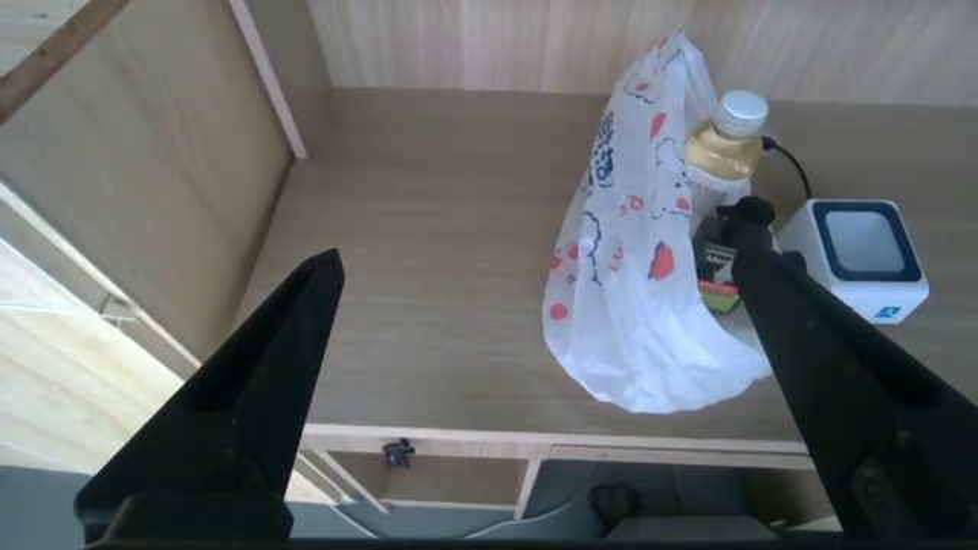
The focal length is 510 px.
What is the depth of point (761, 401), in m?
0.448
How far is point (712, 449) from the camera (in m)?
0.436
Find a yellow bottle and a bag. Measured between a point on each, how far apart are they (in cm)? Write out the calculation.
Yellow bottle: at (725, 152), depth ≈ 42.4 cm
Bag: at (639, 342), depth ≈ 39.1 cm
Difference across the image ≈ 17.7 cm
Depth difference = 42.4 - 39.1 = 3.3 cm
Distance = √(difference across the image² + depth difference²) = √(17.7² + 3.3²) = 18.0 cm
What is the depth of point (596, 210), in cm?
45.7
